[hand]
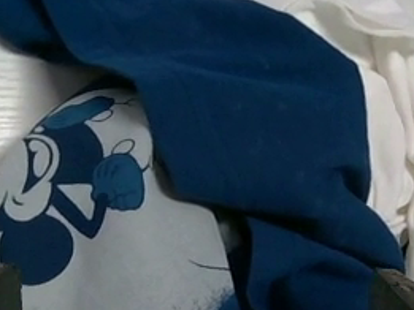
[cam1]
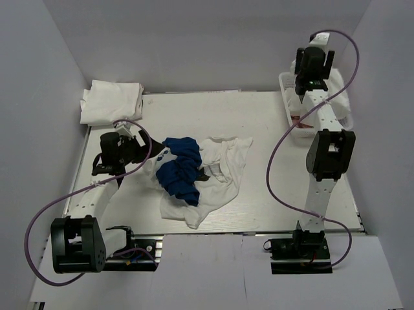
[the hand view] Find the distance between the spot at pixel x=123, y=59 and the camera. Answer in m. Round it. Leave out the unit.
0.26
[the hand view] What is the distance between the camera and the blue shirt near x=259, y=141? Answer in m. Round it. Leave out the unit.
0.25
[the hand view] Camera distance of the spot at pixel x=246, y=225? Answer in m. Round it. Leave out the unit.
0.24
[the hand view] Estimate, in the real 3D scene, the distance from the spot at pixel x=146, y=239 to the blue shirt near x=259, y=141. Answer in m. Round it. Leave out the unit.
0.06
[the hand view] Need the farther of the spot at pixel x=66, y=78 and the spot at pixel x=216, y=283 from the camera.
spot at pixel x=66, y=78
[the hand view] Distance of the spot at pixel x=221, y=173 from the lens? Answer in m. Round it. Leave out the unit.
0.24
